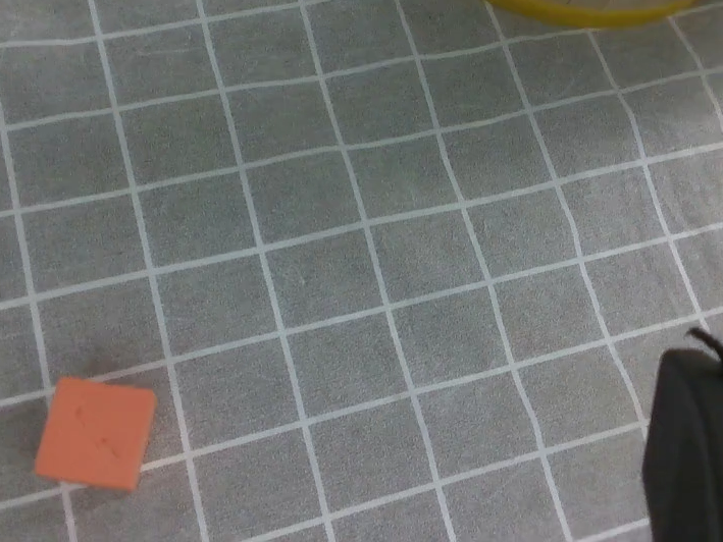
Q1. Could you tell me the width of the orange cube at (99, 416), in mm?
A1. About 37mm across.

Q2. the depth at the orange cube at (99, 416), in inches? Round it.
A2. The orange cube at (99, 416) sits about 14in away.

